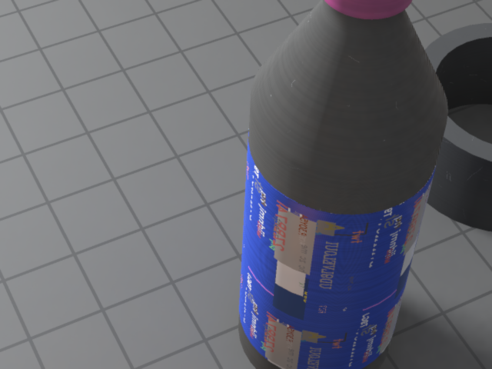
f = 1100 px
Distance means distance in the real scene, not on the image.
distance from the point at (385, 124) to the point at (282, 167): 39 mm.
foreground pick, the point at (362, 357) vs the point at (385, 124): The point at (385, 124).
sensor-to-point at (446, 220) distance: 531 mm.
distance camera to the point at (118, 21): 614 mm.
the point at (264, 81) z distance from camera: 370 mm.
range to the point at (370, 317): 429 mm.
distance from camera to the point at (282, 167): 368 mm.
